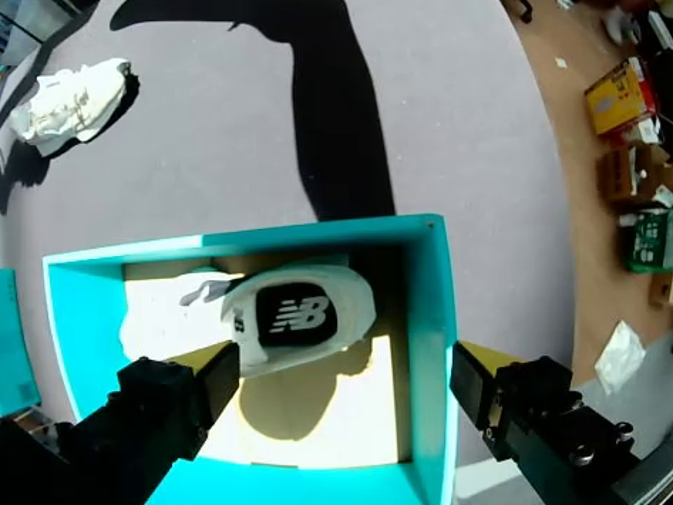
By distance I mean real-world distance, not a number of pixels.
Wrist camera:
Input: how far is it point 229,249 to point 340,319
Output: Around 96mm.
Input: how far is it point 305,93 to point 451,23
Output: Around 242mm.
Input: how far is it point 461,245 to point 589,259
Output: Around 1225mm.
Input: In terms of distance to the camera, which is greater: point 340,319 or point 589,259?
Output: Point 589,259.
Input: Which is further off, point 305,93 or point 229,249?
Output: Point 305,93.
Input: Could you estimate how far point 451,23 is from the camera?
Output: Around 313mm.
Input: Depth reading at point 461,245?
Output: Around 315mm.
